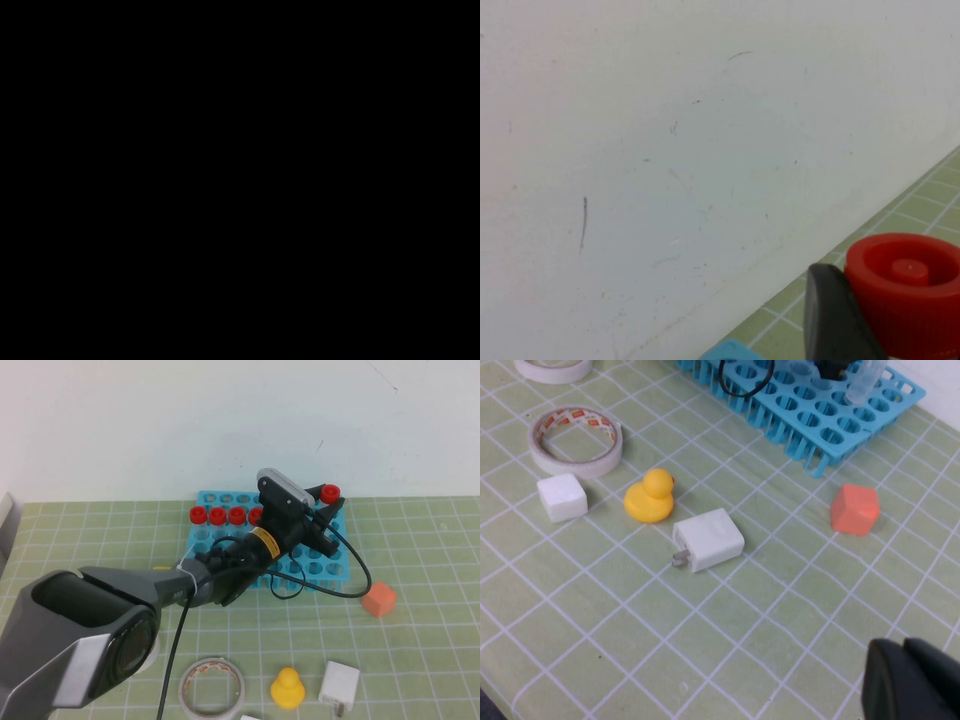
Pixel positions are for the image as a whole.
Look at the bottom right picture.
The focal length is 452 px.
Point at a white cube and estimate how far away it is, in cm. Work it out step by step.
Location: (562, 495)
Opposite edges: (557, 475), (568, 518)
Size in pixels = sqrt((568 - 557)^2 + (518 - 475)^2) = 44 px
True size: about 4.1 cm
Depth = focal length * true size / size in pixels = 452 * 4.1 / 44 = 42.1 cm
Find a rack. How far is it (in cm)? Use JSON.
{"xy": [832, 430], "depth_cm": 50.8}
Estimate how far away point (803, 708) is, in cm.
37.4
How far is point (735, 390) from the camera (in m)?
0.561
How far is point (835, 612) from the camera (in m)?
0.432
